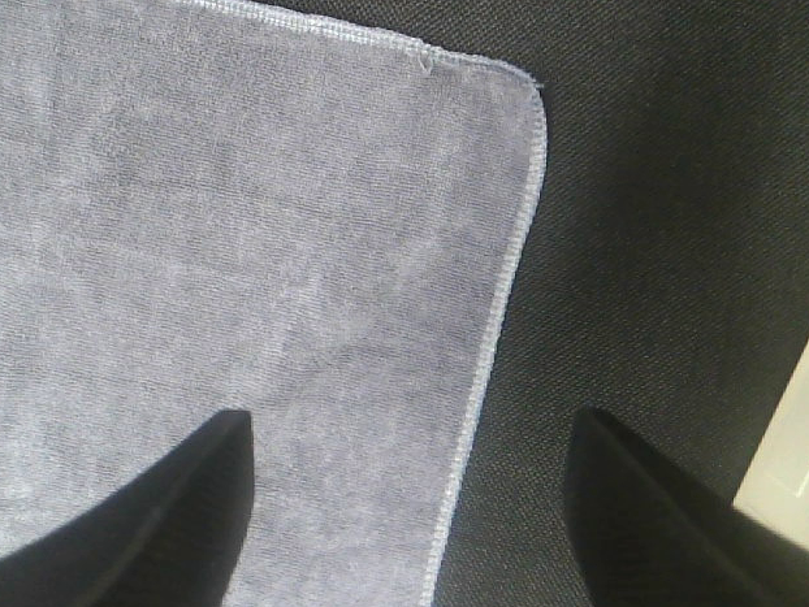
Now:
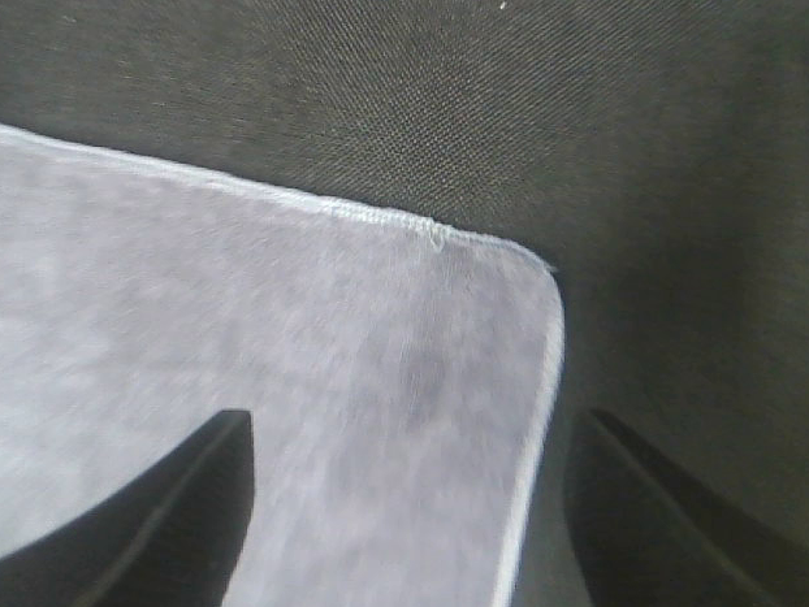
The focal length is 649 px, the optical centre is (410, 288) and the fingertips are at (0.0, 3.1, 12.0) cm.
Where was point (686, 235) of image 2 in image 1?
[670, 58]
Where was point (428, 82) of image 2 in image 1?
out of view
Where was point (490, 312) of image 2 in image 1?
[476, 136]
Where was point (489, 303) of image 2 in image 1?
[476, 127]
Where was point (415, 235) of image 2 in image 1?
[404, 57]
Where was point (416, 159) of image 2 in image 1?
out of view
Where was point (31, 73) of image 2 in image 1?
out of view
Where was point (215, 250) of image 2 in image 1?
[203, 71]
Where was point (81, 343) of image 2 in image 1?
[77, 164]
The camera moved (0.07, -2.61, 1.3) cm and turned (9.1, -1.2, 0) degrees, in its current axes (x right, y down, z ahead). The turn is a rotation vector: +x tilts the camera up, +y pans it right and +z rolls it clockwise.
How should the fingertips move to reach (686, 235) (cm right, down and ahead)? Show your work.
Match in image 1: (670, 58)
Lens distortion: small
Without the rotation = (670, 58) rotated by (-9.1, 1.2, 0) degrees = (675, 167)
Disparity in y = 167 − 235 = -68 px
Pixels from centre = 167 − 288 = -121 px
Depth = (focal length × move down − pixels from centre × move ahead) / disparity = (649 × (-2.61) − (-121) × 1.3) / (-68) = (-1693.89 − (-157.3)) / (-68) = -1536.59 / (-68) = 22.6 cm
Right of the camera = (x − centre x) × depth / focal length = (686 − 410) × 22.6 / 649 = 9.6 cm
Down from the camera = (y − centre y) × depth / focal length = (235 − 288) × 22.6 / 649 = -1.8 cm
Offset = (right, down, depth) − fingertips = (9.6, -1.8, 22.6) − (0.0, 3.1, 12.0) = (9.6, -4.9, 10.6) cm
Would closing now pinch that exact spot? no
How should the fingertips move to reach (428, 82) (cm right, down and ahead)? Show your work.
Match in image 1: out of view, so can't triangulate
Estimated depth ≈ 23.8 cm
Right of the camera = (x − centre x) × depth / focal length = (428 − 410) × 23.8 / 649 = 0.7 cm
Down from the camera = (y − centre y) × depth / focal length = (82 − 288) × 23.8 / 649 = -7.6 cm
Offset = (right, down, depth) − fingertips = (0.7, -7.6, 23.8) − (0.0, 3.1, 12.0) = (0.7, -10.7, 11.8) cm
Would closing now pinch that exact spot? no
